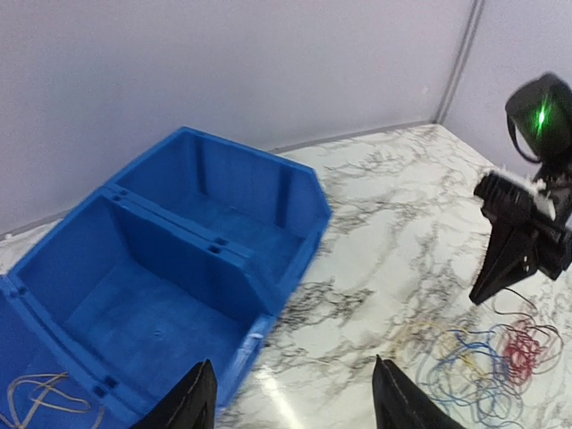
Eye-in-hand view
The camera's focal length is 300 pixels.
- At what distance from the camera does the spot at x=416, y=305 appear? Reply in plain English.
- 36.4 cm, roughly.
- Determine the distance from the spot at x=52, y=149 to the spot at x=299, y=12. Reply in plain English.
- Looks like 44.8 cm.
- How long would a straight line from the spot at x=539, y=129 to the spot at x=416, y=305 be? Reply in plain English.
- Best guess: 26.0 cm.
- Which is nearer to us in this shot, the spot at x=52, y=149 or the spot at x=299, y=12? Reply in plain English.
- the spot at x=52, y=149
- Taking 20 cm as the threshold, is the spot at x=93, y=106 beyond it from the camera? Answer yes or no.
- Yes
